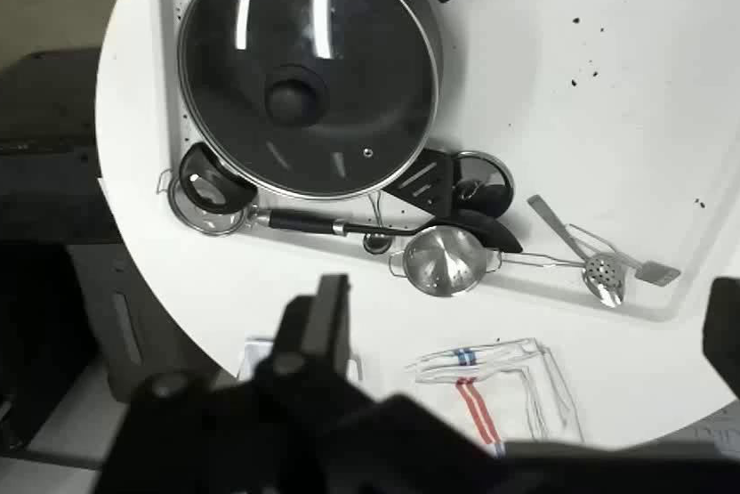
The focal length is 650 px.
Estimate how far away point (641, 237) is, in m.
0.743
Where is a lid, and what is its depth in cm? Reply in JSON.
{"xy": [308, 73], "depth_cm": 56.1}
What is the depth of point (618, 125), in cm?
68.2
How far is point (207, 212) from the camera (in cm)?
79.1
